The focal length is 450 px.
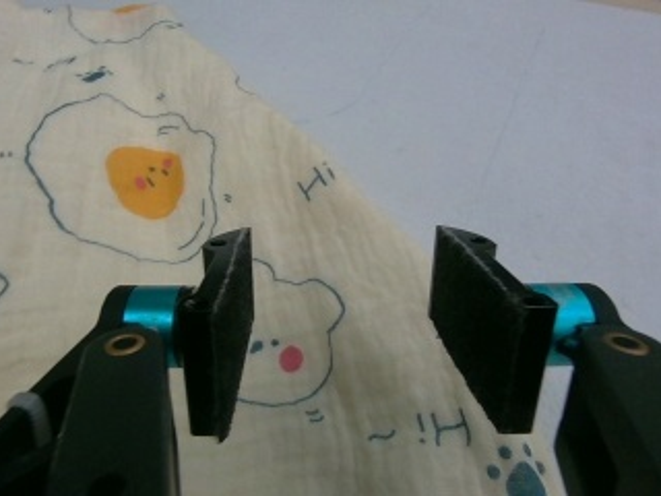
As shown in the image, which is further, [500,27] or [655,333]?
[500,27]

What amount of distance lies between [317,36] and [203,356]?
0.250m

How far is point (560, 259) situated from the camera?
17.2 cm

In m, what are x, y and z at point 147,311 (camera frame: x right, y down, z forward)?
(-0.030, 0.010, 0.072)

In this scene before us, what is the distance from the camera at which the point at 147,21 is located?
226mm

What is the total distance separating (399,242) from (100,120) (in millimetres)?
137

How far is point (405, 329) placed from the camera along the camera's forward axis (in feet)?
0.375

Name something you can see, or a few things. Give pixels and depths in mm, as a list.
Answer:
- white mat (529,114): 227 mm
- egg-print cloth (139,195): 165 mm

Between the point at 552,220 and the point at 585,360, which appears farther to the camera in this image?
the point at 552,220

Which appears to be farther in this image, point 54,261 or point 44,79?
point 44,79

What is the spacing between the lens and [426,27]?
0.281 meters

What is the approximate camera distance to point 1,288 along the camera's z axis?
0.402 feet

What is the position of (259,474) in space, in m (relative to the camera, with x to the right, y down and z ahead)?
(-0.020, 0.062, 0.121)

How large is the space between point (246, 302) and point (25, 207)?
109 millimetres

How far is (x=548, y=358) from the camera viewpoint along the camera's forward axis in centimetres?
7.5

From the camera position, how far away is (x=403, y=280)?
4.99 inches

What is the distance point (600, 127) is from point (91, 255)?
23.0 centimetres

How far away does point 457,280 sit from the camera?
0.090m
